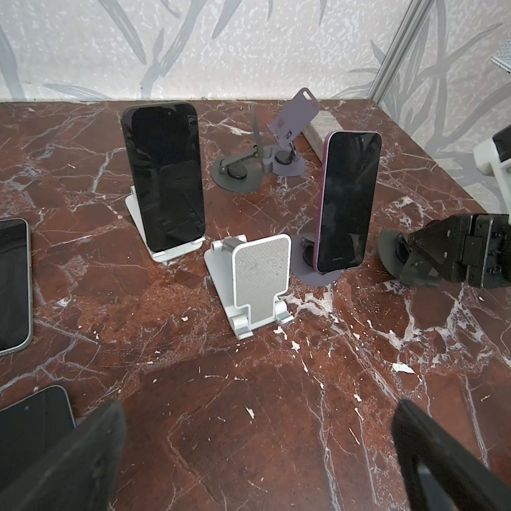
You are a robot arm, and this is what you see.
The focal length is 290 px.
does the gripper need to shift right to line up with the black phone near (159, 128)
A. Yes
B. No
B.
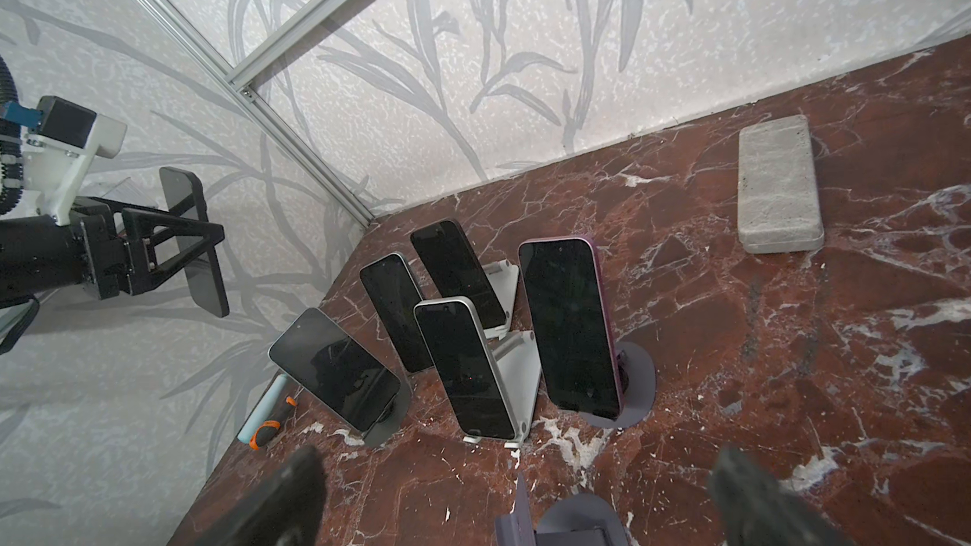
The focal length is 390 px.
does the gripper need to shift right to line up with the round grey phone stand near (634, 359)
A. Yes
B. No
A.
